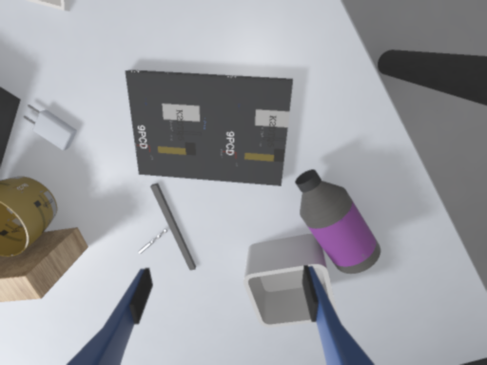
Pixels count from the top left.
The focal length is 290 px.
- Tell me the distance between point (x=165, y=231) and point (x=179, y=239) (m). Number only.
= 0.026
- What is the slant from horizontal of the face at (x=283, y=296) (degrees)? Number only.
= 90
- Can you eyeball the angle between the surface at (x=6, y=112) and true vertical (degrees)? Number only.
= 0
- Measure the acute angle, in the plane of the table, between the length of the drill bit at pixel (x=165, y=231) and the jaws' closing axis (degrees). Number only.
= 43
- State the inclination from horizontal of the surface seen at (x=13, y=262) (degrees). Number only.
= 90
